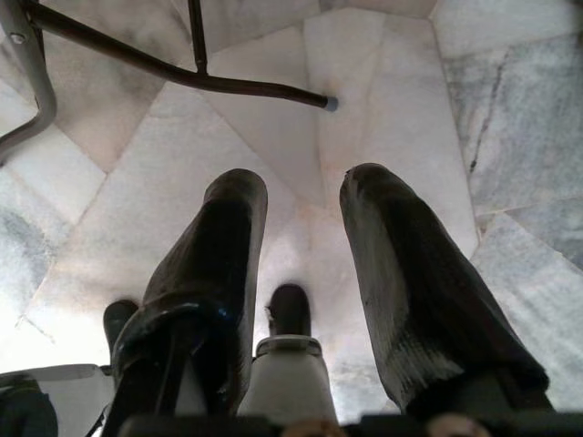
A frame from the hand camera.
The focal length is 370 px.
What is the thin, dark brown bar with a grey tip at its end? It is a metal leg of a piece of furniture.
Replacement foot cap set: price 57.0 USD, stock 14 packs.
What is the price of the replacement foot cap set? The replacement foot cap set costs 57.0 USD.
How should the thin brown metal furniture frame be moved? Lift it, don't drag it.
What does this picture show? It looks down past two shiny black gripper-like fingers at a pale marble floor, with thin brown metal furniture legs near the top.
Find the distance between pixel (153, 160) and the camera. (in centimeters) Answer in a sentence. The depth is 68.8 centimetres.
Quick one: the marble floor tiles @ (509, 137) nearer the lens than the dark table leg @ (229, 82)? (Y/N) N.
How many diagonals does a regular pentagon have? A regular pentagon has five diagonals.
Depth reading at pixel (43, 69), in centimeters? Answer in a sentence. I'd estimate 42.3 centimetres.
